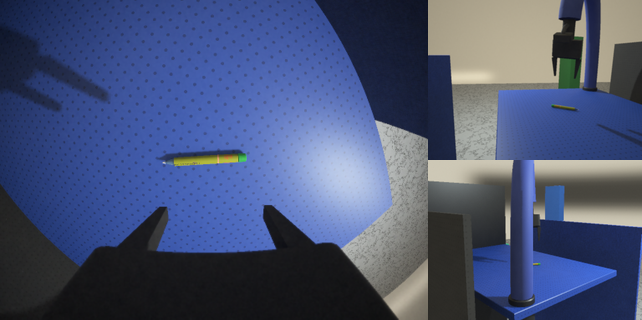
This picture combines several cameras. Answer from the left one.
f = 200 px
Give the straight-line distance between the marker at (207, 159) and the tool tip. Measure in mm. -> 118 mm
